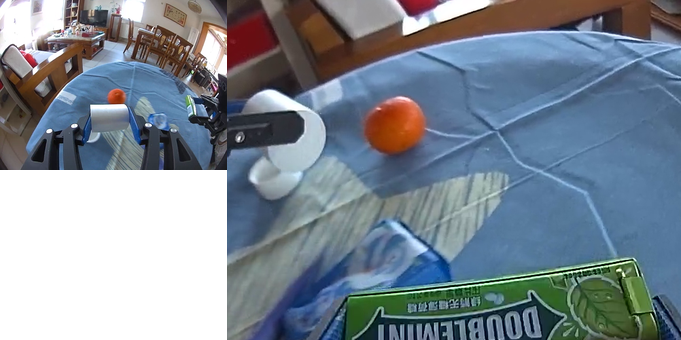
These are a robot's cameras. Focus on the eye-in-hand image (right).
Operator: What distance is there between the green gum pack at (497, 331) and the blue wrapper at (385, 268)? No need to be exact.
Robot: Straight line: 90 mm.
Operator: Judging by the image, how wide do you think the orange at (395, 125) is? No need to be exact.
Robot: It's about 40 mm across.
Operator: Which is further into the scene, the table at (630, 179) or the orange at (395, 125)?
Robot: The orange is further away.
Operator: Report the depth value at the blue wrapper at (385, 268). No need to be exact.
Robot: Roughly 179 mm from the viewpoint.
